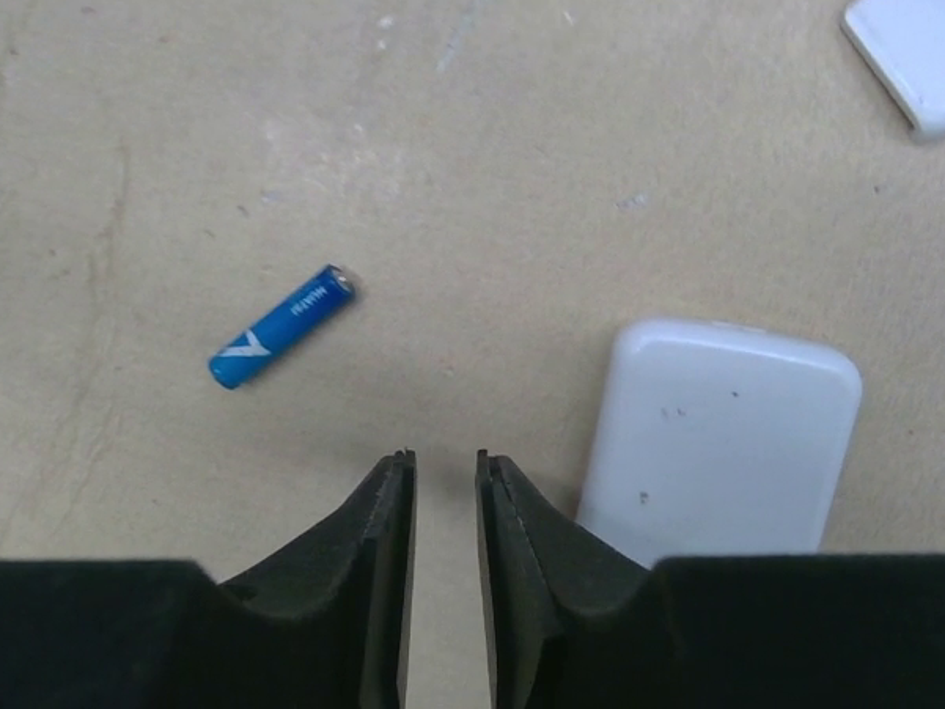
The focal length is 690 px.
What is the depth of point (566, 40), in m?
0.157
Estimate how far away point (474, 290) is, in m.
0.171
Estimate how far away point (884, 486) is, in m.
0.164
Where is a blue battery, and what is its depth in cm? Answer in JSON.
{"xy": [324, 293], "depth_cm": 16.7}
